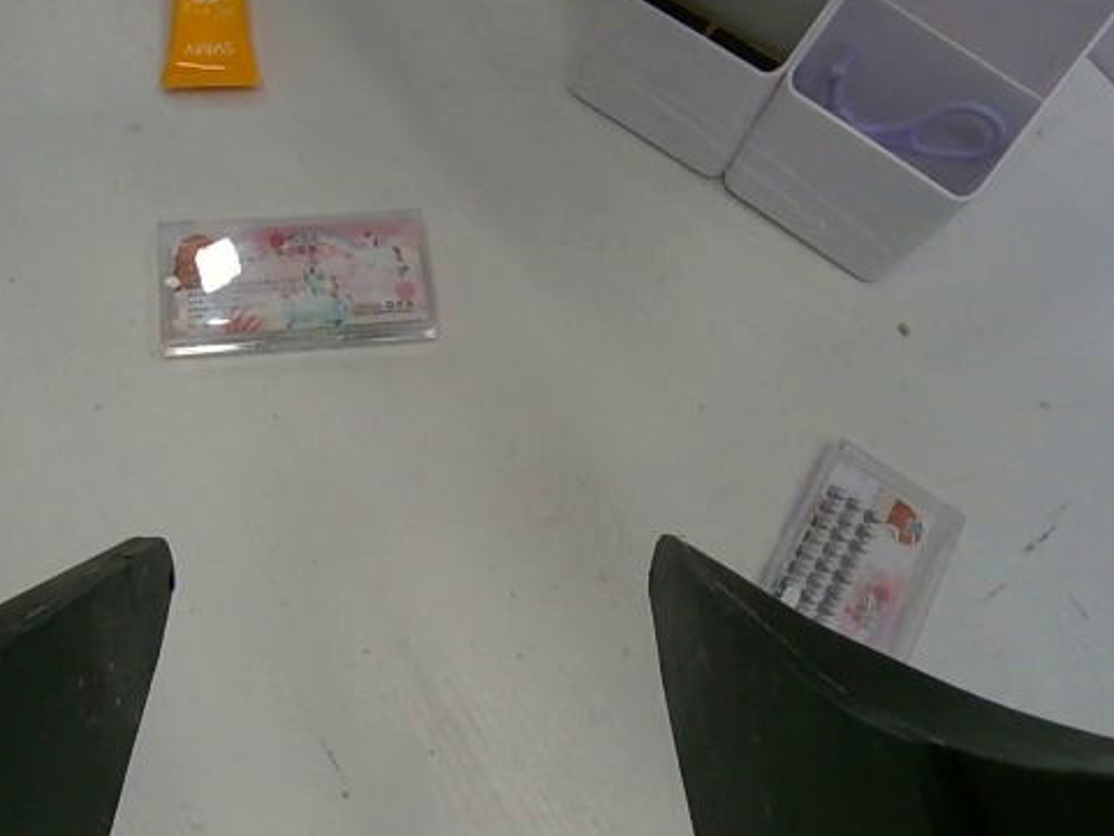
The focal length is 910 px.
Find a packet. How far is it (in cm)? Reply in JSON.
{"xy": [865, 547], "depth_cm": 38.8}
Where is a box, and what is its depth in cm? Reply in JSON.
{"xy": [689, 91], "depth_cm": 41.1}
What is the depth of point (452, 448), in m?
0.385
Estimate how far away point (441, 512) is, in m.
0.374
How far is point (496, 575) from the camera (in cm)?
36.7
